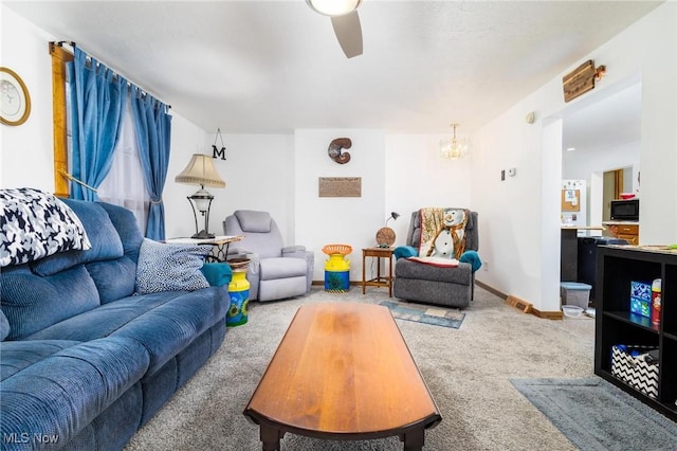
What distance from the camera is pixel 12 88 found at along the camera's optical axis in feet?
6.01

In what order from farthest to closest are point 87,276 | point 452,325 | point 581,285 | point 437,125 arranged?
point 437,125 > point 581,285 > point 452,325 > point 87,276

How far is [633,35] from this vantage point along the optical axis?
6.35 feet

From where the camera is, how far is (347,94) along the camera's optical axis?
119 inches

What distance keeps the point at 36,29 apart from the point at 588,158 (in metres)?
8.23

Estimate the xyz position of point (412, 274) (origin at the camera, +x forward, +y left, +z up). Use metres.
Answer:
(3.26, -0.80, -0.54)

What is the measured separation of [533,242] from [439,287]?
1.03m

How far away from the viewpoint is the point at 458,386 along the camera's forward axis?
5.40ft

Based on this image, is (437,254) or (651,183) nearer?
(651,183)

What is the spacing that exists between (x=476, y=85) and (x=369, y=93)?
39.3 inches

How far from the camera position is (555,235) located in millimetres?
2889

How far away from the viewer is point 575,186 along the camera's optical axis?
5406 mm

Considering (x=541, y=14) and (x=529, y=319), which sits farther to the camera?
(x=529, y=319)

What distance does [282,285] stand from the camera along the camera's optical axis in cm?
330

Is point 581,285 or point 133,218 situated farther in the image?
point 581,285

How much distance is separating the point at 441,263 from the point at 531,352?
47.3 inches

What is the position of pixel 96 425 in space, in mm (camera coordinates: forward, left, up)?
(1021, 828, -683)

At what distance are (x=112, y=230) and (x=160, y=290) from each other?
469 millimetres

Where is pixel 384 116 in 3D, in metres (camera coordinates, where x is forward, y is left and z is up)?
(3.70, -0.57, 1.34)

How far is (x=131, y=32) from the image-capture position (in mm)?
2010

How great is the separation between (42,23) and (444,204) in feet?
14.7

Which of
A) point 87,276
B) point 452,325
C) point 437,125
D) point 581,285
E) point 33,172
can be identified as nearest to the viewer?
point 87,276

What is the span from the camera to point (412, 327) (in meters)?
2.57
